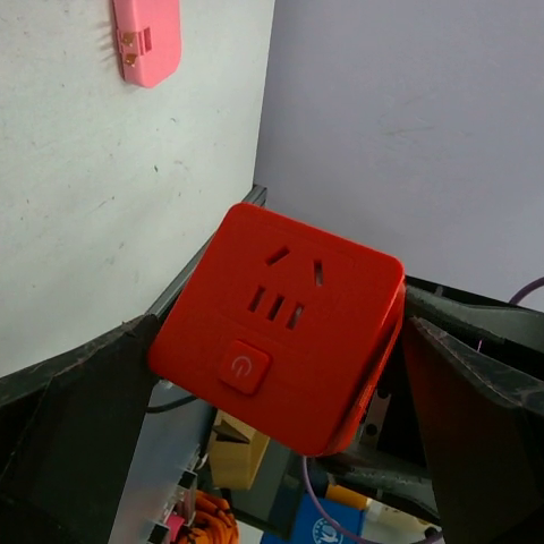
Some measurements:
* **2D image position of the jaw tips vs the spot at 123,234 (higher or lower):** lower
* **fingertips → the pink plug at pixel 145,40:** 241 mm
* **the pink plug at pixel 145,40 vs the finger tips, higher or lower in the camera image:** higher
